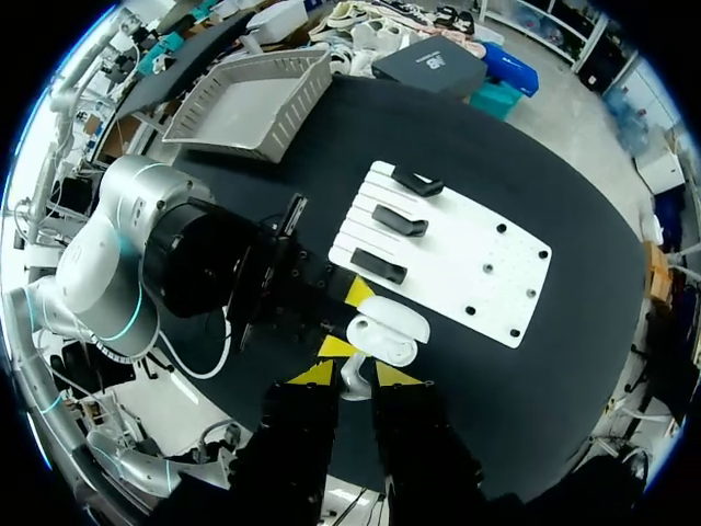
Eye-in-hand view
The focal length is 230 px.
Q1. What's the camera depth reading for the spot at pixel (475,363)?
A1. 10.8 in

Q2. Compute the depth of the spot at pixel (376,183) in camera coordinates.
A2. 11.8 in

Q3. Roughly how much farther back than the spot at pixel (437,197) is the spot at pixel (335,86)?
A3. 1.8 in

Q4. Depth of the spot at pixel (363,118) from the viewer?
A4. 12.5 in

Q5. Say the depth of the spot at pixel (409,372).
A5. 11.5 in

